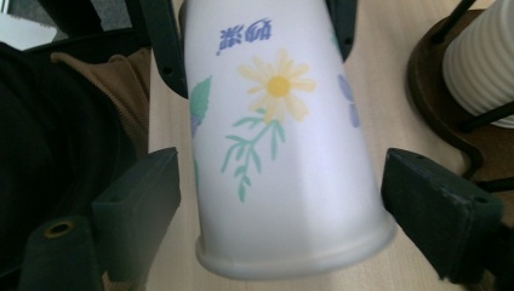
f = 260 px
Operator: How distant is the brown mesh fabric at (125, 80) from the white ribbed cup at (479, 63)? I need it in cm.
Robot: Approx. 30 centimeters.
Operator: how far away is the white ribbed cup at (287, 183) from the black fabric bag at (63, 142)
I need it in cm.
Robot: Approx. 24 centimeters.
